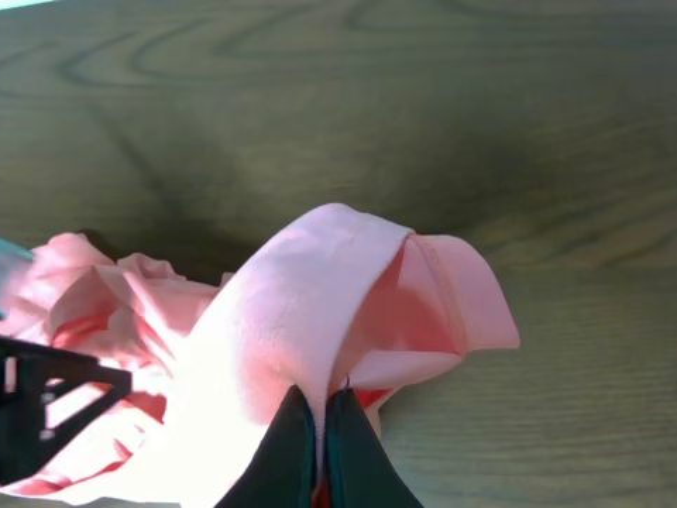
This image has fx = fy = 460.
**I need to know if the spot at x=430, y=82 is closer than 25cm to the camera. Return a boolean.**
false

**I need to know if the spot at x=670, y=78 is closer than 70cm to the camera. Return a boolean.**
true

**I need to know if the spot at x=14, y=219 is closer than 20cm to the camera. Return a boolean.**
false

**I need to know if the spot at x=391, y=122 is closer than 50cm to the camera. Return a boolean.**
true

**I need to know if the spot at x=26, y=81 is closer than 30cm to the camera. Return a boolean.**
false

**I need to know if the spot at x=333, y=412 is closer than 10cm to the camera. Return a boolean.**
true

